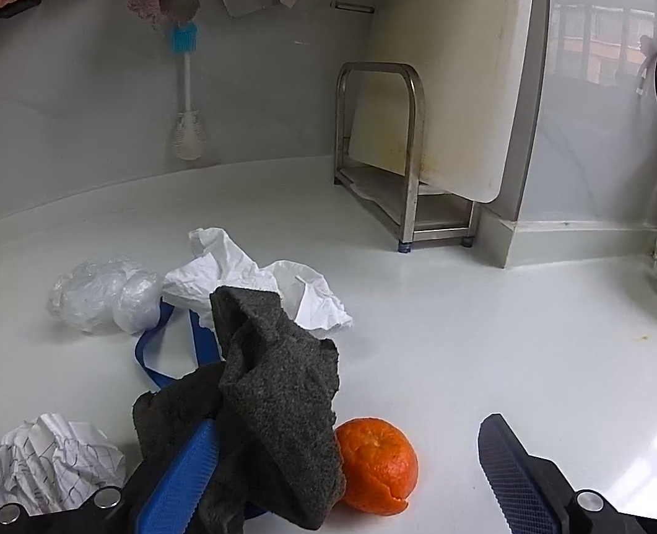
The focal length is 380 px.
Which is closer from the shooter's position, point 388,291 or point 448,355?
point 448,355

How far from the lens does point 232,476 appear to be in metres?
0.120

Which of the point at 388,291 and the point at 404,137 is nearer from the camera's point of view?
the point at 388,291

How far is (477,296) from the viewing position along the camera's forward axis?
0.286 metres

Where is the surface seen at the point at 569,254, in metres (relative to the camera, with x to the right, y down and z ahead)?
(0.252, -0.022, 0.344)

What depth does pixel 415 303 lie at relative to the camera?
0.906 ft

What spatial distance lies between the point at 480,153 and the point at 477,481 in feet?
0.675

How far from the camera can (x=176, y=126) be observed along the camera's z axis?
44.2 centimetres

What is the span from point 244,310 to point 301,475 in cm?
5.4

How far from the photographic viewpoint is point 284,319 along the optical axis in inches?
4.67

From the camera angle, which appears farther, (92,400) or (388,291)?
(388,291)

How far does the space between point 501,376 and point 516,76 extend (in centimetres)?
19.9

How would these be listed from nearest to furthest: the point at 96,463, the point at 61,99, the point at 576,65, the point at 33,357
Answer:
1. the point at 96,463
2. the point at 33,357
3. the point at 576,65
4. the point at 61,99

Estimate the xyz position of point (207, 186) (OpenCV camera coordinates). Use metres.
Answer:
(-0.159, -0.110, 0.482)

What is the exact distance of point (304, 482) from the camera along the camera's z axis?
0.345 feet

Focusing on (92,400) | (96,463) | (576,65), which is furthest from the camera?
(576,65)

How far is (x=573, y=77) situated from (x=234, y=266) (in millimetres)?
323

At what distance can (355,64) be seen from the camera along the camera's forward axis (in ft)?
1.279

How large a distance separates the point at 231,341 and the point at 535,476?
9.5 centimetres

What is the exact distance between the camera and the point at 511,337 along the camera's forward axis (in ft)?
0.798

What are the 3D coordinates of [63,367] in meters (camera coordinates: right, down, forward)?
(-0.186, 0.061, 0.212)

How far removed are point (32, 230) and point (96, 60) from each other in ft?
0.815

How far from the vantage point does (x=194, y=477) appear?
0.084 metres
